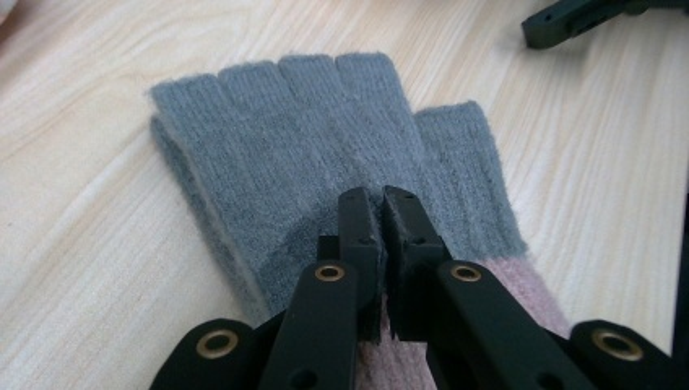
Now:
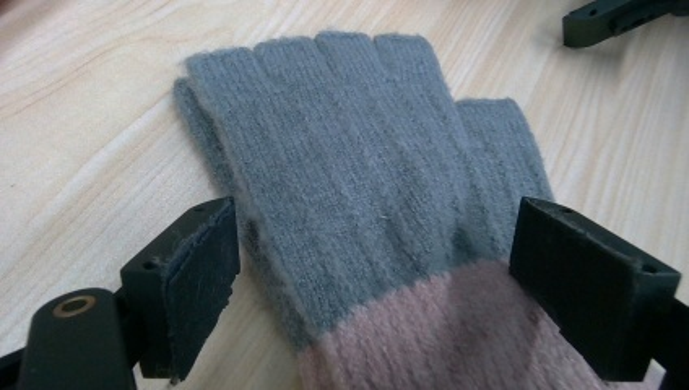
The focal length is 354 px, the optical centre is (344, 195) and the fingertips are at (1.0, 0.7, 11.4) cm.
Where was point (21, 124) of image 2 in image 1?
[15, 167]
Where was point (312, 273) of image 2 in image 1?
[284, 291]
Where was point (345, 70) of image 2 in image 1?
[306, 94]
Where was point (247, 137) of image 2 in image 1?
[216, 166]
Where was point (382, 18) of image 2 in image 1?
[347, 36]
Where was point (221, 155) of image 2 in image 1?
[194, 185]
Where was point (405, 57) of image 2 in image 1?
[365, 75]
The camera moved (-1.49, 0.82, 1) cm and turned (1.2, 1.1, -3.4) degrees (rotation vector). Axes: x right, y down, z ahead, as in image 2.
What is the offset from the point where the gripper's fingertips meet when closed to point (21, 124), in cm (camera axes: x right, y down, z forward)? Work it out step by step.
Same point in image 1: (15, 167)
Lens distortion: small
With the camera's turn undone = (15, 167) rotated by (-1.2, -1.1, 3.4) degrees = (5, 154)
Shift in y = 154 - 124 = 30 px
Pixels from centre = 154 - 195 = -41 px
Depth = (focal length · move down - pixels from centre · move ahead) / shift = (354 · 0.82 - (-41) · 1) / 30 = (290.28 - (-41)) / 30 = 331.28 / 30 = 11.0 cm
Right of the camera = (x - centre x) · depth / focal length = (21 - 344) · 11.0 / 354 = -10.0 cm
Down from the camera = (y - centre y) · depth / focal length = (124 - 195) · 11.0 / 354 = -2.2 cm
From the fingertips = (right, down, depth) - fingertips = (-10.0, -2.2, 11.0) - (1.0, 0.7, 11.4) = (-11.0, -2.9, -0.4) cm
Between the fingers? no
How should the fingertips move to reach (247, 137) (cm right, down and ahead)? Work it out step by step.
Same point in image 1: (216, 166)
Lens distortion: small
With the camera's turn undone = (216, 166) rotated by (-1.2, -1.1, 3.4) degrees = (210, 165)
Shift in x = 210 - 247 = -37 px
Pixels from centre = 210 - 344 = -134 px
Depth = (focal length · move right - pixels from centre · move ahead) / shift = (354 · (-1.49) - (-134) · 1) / (-37) = (-527.46 - (-134)) / (-37) = -393.46 / (-37) = 10.6 cm
Right of the camera = (x - centre x) · depth / focal length = (247 - 344) · 10.6 / 354 = -2.9 cm
Down from the camera = (y - centre y) · depth / focal length = (137 - 195) · 10.6 / 354 = -1.7 cm
From the fingertips = (right, down, depth) - fingertips = (-2.9, -1.7, 10.6) - (1.0, 0.7, 11.4) = (-3.9, -2.4, -0.8) cm
Between the fingers? no
